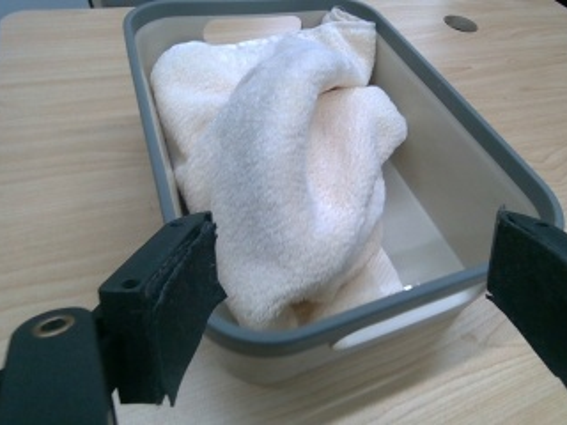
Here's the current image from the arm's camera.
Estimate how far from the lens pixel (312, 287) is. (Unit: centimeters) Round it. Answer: 17cm.
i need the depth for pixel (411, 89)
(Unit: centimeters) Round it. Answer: 28cm.
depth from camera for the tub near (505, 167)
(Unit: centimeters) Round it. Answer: 22cm.
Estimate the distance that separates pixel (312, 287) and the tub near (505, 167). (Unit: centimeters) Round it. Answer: 14cm.
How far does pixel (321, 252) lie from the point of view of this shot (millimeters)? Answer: 168mm.
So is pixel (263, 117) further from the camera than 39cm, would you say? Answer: No.
